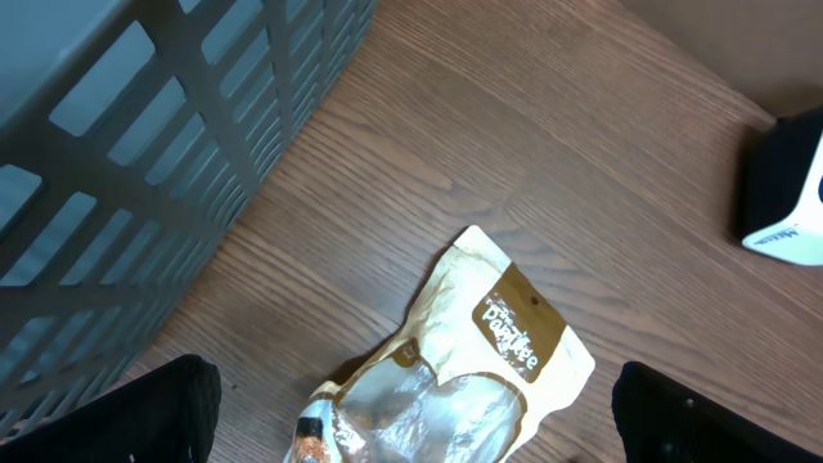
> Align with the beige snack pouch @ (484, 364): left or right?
The answer is right.
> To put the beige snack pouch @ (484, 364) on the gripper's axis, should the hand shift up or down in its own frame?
You'd move down.
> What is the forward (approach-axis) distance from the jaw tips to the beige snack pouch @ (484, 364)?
That'd be 152 millimeters.
